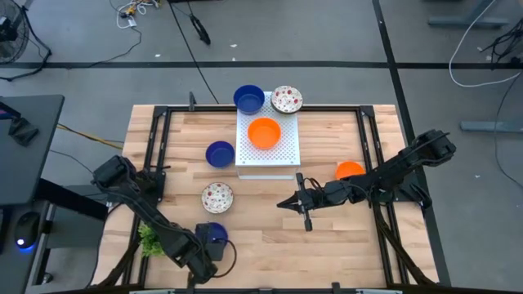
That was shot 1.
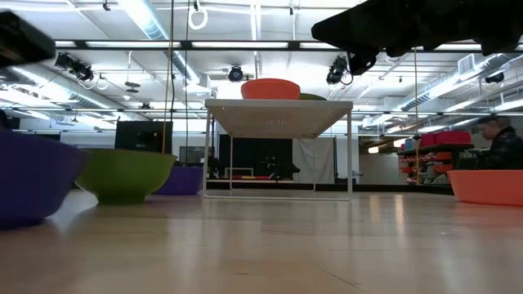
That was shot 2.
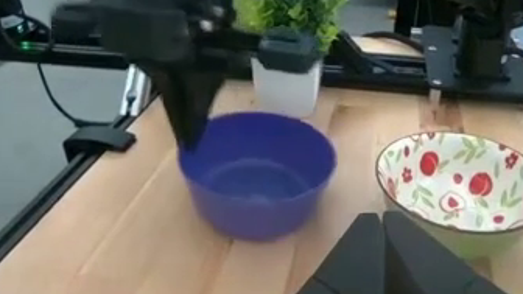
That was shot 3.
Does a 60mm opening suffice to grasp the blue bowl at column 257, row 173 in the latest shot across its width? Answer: no
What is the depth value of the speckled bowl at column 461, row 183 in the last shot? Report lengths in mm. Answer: Looks like 399mm.
